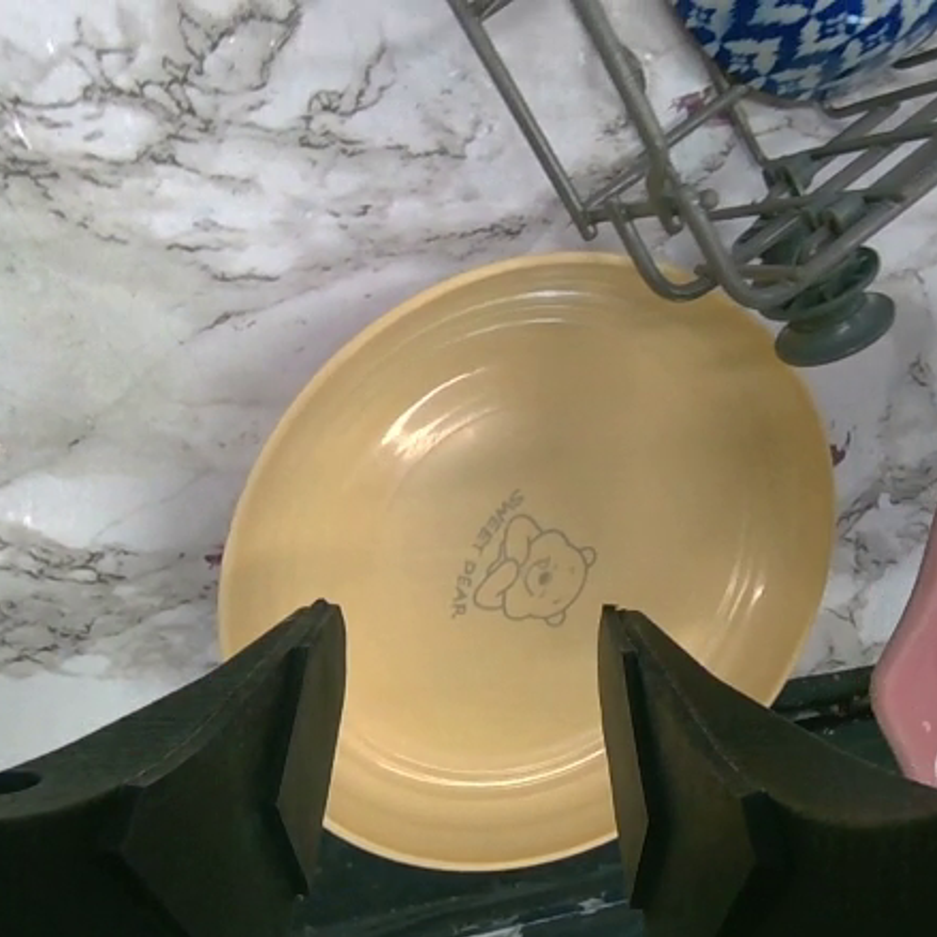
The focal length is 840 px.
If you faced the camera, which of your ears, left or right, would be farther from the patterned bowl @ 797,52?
right
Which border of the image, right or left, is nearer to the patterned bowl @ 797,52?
right
